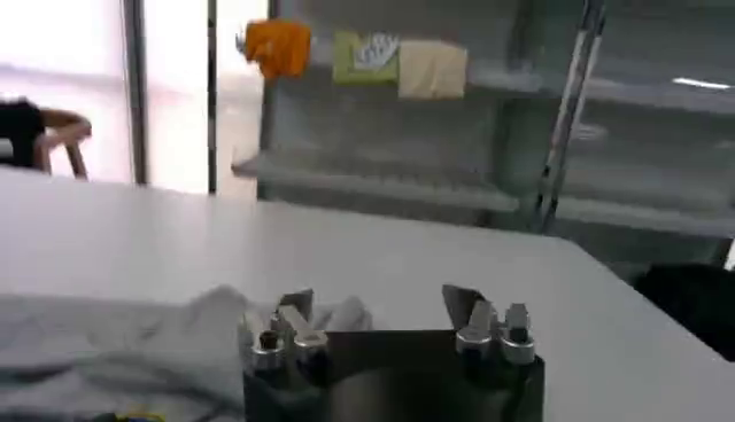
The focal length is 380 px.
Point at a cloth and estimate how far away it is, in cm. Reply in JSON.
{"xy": [432, 62], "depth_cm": 107.8}
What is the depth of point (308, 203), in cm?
157.2
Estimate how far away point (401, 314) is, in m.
0.37
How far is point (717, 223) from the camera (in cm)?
121.8
